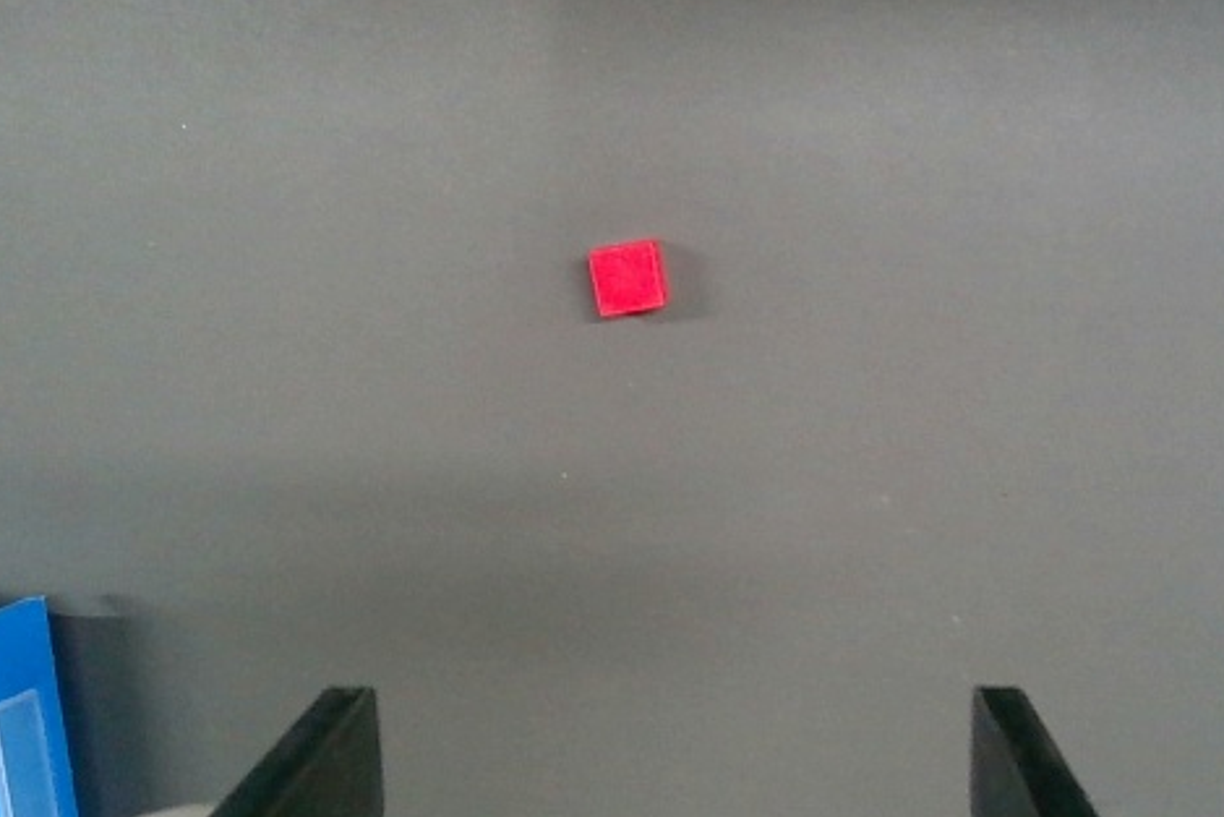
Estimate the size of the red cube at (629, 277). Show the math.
Real size ~ 4.2 cm
Edge pixels: (592, 284), (664, 272)
Size in pixels = sqrt((664 - 592)**2 + (284 - 272)**2) = 73 px
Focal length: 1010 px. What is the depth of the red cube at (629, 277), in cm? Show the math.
Distance = focal length * real size / size in pixels = 1010 * 4.2 / 73 = 58.1 cm
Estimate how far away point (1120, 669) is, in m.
0.623
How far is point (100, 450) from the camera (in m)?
0.609
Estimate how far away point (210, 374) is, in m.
0.603
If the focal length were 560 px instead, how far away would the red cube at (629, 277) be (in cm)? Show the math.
Distance = focal length * real size / size in pixels = 560 * 4.2 / 73 = 32.2 cm
